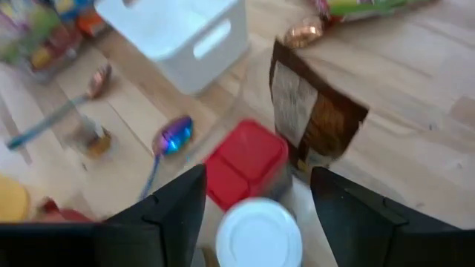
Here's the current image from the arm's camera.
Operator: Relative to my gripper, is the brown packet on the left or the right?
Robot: Right, I think.
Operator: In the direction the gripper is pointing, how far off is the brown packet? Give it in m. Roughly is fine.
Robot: About 0.06 m along the axis.
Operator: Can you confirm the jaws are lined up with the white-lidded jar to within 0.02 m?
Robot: no
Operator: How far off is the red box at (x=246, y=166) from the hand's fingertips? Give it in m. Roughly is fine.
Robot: The gap is 0.06 m.
